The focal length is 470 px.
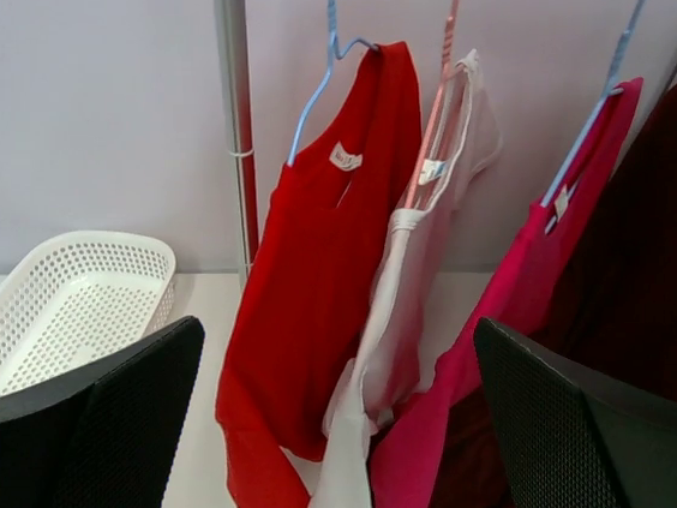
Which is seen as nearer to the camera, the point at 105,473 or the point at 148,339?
the point at 105,473

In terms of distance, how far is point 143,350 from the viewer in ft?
0.36

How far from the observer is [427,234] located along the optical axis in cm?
36.9

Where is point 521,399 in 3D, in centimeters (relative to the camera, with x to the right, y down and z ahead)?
(4.4, 3.5, 11.0)

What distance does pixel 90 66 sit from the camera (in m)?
0.56

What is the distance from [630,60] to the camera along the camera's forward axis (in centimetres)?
56.9

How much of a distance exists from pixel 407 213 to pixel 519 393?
0.21 m

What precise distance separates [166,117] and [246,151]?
0.29 metres

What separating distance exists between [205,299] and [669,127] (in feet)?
2.12

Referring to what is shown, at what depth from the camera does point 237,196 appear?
408 millimetres

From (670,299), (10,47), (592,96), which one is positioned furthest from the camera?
(592,96)

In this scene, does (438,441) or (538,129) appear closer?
(438,441)

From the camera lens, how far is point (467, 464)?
0.52 metres

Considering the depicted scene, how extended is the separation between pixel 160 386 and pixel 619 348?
0.47m

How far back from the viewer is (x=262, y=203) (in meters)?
0.71

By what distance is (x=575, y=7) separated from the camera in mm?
525

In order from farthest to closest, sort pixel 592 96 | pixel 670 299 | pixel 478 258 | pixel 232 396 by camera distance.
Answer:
pixel 478 258, pixel 592 96, pixel 670 299, pixel 232 396

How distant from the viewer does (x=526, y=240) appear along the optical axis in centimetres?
30.7

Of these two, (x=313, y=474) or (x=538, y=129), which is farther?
(x=538, y=129)

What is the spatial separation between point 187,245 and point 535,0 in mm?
592

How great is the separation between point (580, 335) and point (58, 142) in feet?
2.30

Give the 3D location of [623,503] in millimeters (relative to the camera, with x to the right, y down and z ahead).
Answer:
(44, 38, 70)

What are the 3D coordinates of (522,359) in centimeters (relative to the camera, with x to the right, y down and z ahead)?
(4.4, 2.5, 11.0)
